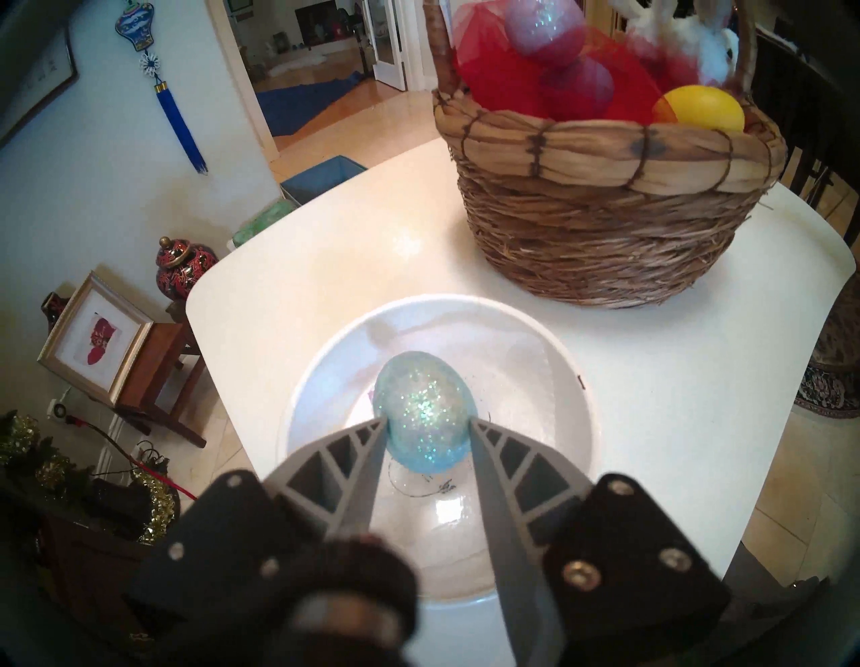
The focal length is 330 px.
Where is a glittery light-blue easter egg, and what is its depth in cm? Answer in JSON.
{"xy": [425, 415], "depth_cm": 12.2}
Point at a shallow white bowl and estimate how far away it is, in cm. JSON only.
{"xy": [549, 371], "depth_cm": 15.5}
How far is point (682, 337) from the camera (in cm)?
20.3
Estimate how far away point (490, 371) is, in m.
0.182
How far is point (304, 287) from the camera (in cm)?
27.2
